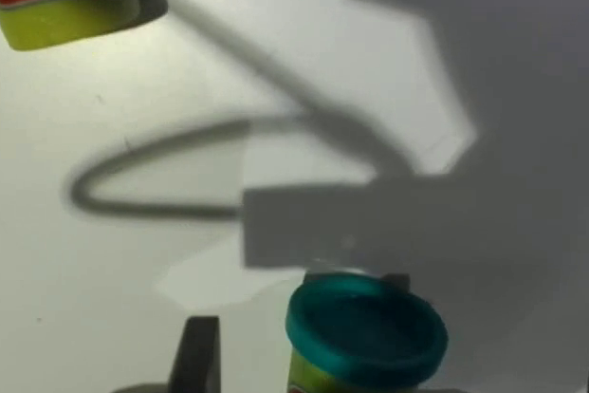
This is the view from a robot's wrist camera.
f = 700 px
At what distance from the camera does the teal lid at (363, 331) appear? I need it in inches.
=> 8.7
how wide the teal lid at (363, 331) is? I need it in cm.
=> 5.0
